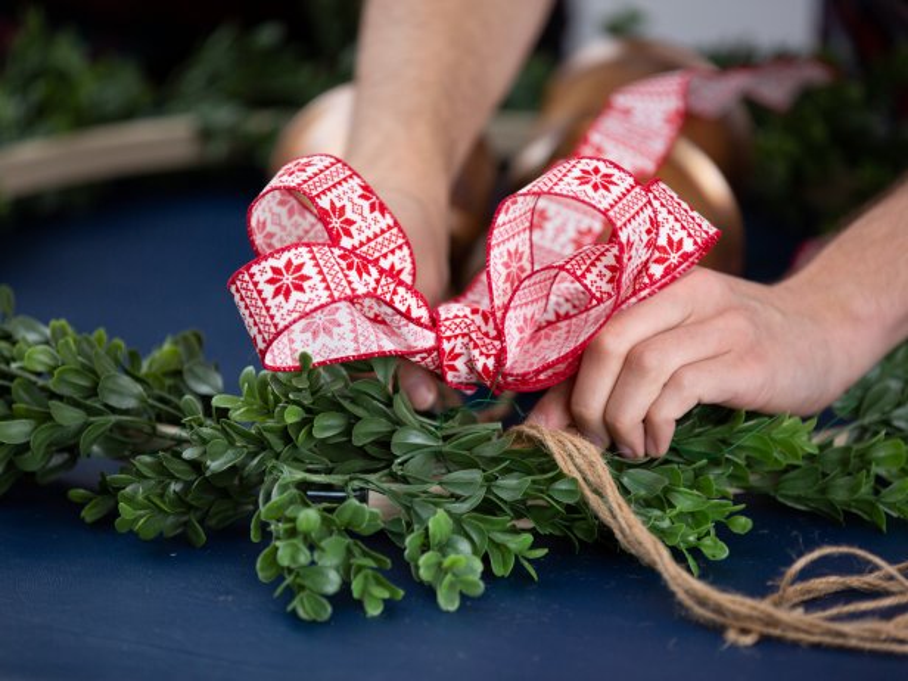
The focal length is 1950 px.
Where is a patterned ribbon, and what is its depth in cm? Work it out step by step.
Location: (531, 248)
Endpoints: (248, 327), (823, 75)
Span in pixels = sqrt((823 - 248)^2 + (327 - 75)^2) = 628 px
Actual span ≈ 25.1 cm
Distance = focal length * actual span / span in pixels = 1950 * 25.1 / 628 = 77.9 cm
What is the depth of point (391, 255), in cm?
78.9
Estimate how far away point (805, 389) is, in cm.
80.6
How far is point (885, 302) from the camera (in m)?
0.837
